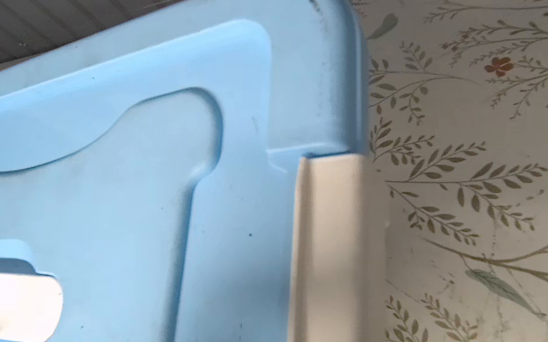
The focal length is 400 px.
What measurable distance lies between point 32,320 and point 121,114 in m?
0.084

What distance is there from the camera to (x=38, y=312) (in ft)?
0.468

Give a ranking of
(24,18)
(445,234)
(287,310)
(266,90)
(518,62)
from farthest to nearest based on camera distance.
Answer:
(24,18), (518,62), (445,234), (266,90), (287,310)

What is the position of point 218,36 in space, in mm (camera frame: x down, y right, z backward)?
(-45, -21, -148)

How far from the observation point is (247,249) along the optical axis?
117 mm

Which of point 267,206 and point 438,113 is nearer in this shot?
point 267,206

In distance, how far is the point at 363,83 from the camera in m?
0.121

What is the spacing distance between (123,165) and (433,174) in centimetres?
21.1

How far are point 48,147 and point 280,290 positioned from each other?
0.132 m

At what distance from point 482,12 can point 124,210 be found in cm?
28.9

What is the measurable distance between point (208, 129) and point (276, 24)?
39mm

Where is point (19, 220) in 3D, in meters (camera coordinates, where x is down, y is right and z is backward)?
(0.021, -0.115, -0.167)

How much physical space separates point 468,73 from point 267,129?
22.8 centimetres

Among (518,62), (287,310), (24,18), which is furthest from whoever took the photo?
(24,18)

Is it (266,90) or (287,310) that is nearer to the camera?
(287,310)

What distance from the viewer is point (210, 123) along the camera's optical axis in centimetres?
14.1

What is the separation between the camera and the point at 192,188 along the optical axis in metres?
0.134

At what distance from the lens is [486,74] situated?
29.2 cm

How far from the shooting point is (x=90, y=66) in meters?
0.177

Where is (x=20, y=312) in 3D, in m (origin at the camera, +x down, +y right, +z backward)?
(0.054, -0.102, -0.147)

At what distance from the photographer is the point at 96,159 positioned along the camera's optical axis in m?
0.158

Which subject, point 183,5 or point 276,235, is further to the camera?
point 183,5

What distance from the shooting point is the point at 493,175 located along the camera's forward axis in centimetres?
26.6
